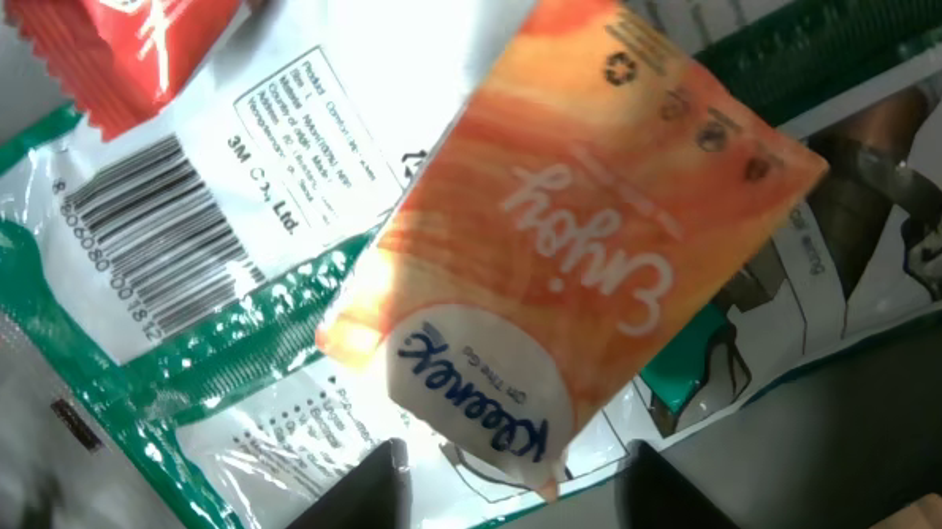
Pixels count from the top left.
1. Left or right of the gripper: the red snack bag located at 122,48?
Left
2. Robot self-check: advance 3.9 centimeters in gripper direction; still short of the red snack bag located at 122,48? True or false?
False
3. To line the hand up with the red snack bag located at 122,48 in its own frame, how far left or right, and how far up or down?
6.6 centimeters to the left, 7.0 centimeters up
